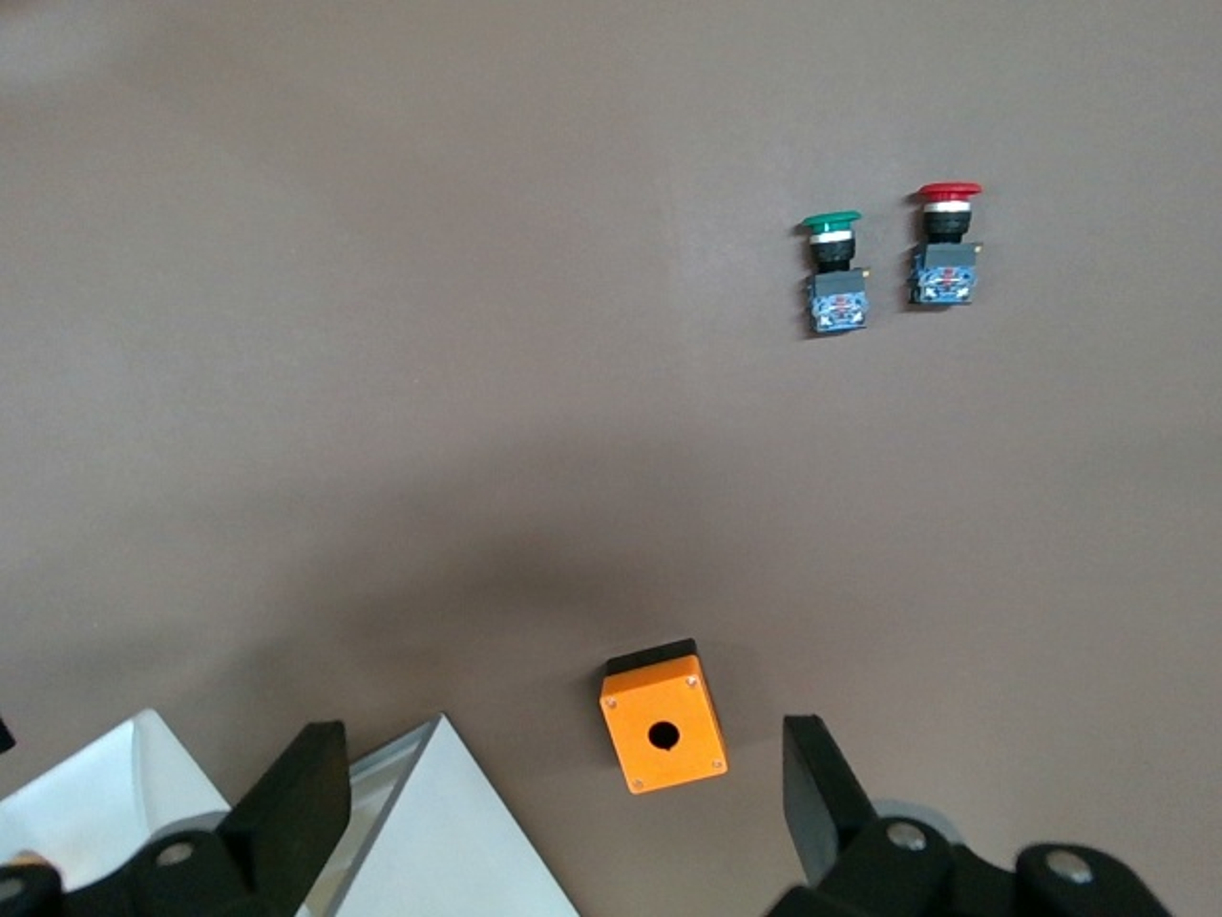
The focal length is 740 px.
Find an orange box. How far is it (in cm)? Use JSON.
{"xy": [659, 715], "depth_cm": 51.6}
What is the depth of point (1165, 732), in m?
0.56
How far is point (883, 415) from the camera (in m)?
0.53
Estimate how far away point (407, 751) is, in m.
0.57
